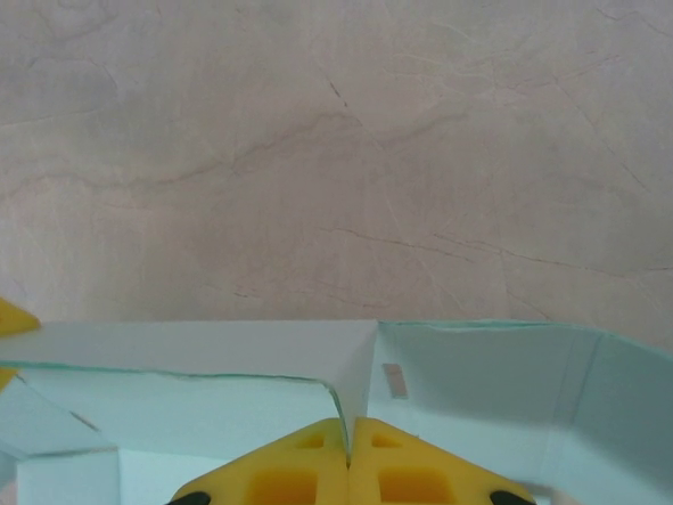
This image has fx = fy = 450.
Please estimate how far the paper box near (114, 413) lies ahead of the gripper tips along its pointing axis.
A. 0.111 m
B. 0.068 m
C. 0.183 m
B
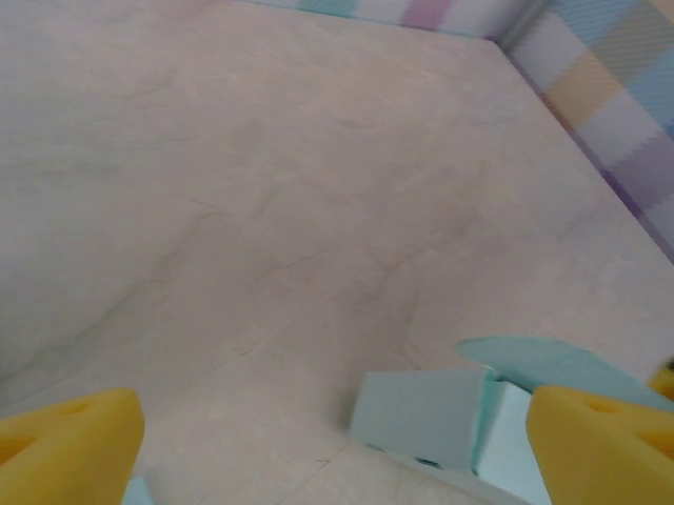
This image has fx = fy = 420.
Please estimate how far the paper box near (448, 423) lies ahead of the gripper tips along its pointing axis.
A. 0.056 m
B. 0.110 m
A
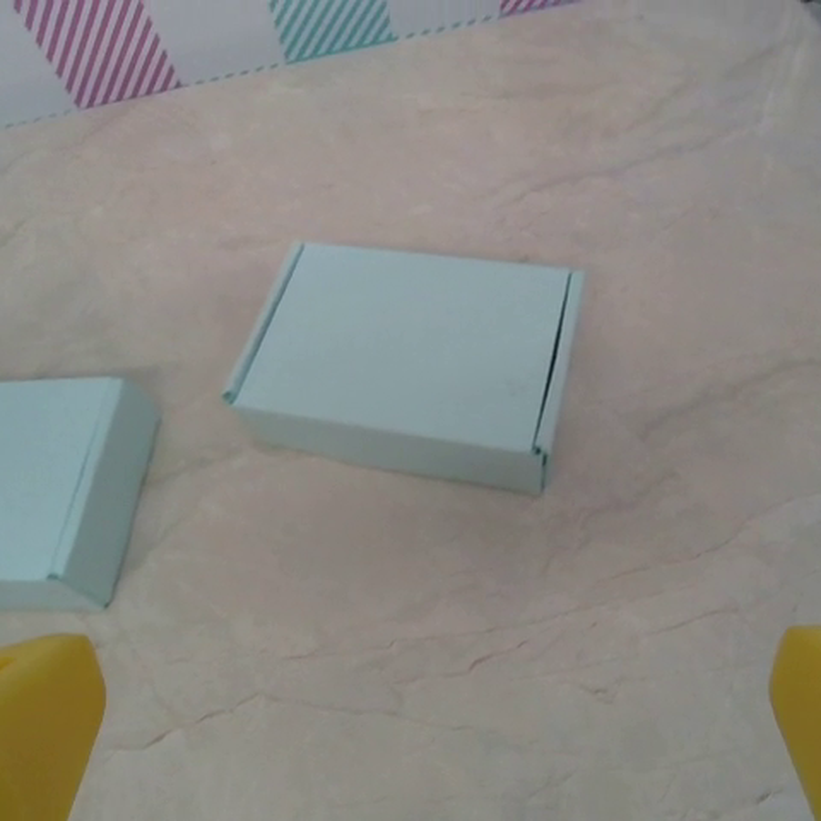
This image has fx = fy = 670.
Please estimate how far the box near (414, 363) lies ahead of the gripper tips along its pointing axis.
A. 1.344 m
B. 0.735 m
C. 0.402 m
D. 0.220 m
D
